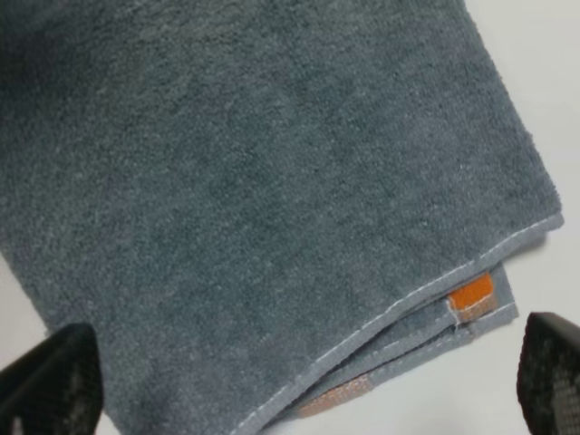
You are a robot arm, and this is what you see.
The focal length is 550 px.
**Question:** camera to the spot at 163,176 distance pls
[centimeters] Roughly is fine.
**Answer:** approx. 20 cm

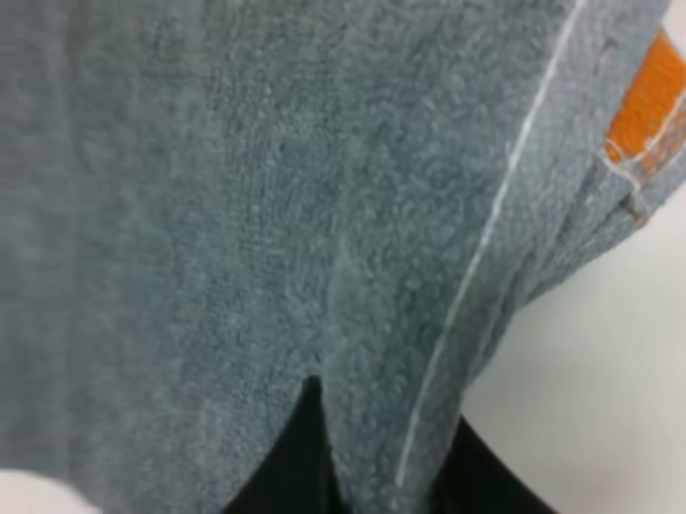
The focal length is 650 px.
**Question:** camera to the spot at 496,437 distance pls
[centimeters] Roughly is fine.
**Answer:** approx. 28 cm

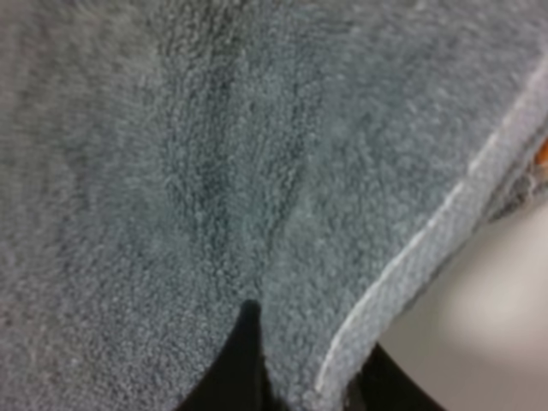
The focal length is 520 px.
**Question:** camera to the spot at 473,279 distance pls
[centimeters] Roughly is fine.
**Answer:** approx. 14 cm

